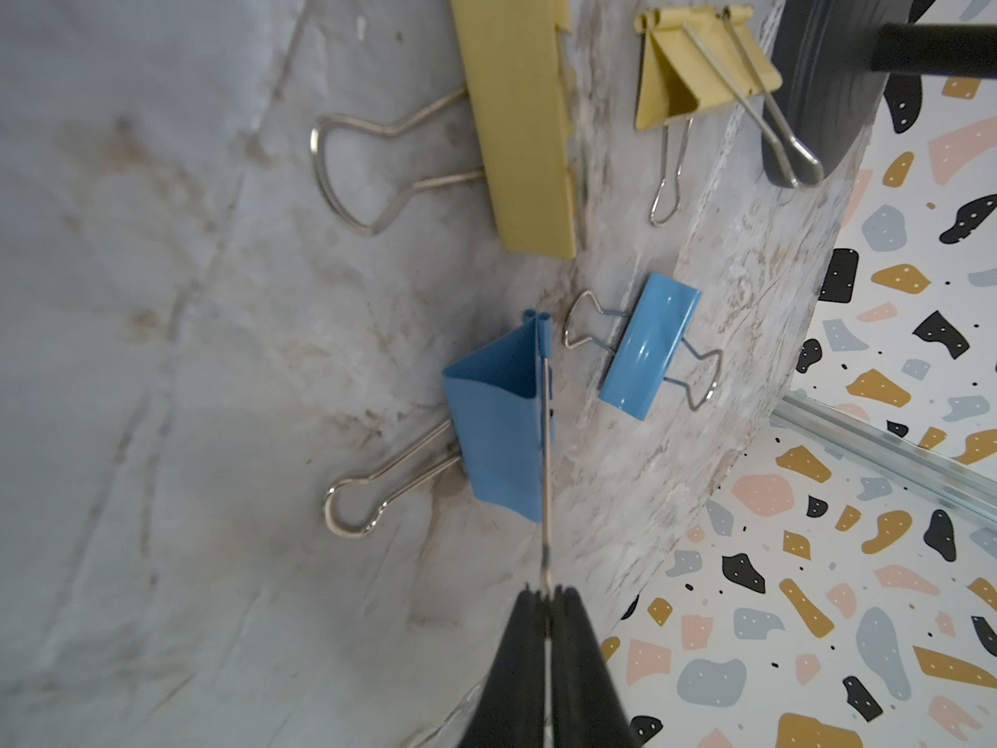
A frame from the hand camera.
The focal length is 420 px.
* **gripper advance to level with the blue binder clip seen at [665, 310]:** 9cm.
* **required lateral move for the blue binder clip seen at [665, 310]:** Right.
